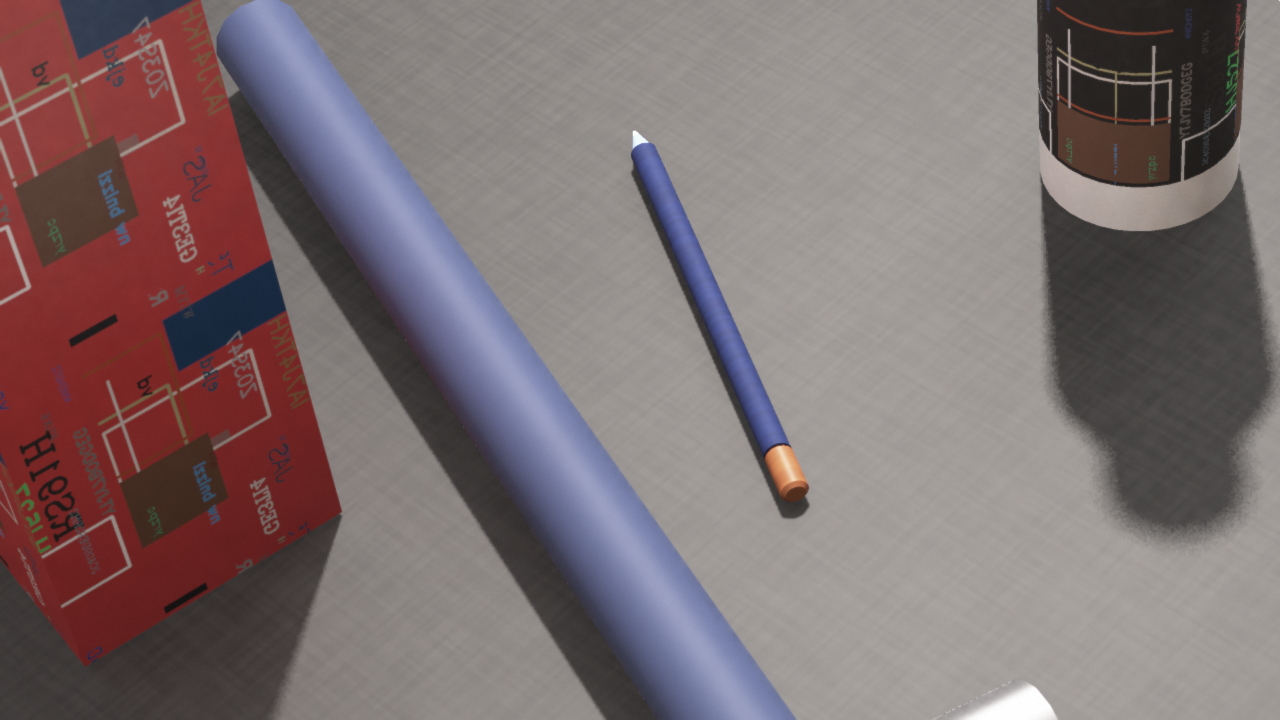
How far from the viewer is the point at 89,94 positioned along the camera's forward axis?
585 millimetres

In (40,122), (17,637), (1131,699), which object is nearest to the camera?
(40,122)

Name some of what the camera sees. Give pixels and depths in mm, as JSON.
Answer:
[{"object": "pen", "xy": [719, 323], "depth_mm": 721}]

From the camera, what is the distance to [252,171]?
790mm

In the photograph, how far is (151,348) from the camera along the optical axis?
63.3cm

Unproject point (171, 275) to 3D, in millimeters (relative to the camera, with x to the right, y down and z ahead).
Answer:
(-99, -18, 625)

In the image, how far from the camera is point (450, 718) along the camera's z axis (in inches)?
25.77

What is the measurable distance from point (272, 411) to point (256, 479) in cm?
1.9

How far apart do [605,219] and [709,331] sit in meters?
0.06

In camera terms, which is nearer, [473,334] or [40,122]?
[40,122]

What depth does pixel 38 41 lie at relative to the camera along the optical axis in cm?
57.0

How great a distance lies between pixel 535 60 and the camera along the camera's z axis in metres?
0.81

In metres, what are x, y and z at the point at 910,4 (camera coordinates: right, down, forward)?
(0.074, -0.098, 0.809)

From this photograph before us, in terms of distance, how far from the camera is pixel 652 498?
0.69 metres

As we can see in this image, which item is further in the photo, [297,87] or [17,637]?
[297,87]

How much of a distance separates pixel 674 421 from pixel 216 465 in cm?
11.3

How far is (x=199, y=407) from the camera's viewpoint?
65.2 centimetres

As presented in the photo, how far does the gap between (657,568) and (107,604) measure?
127 millimetres
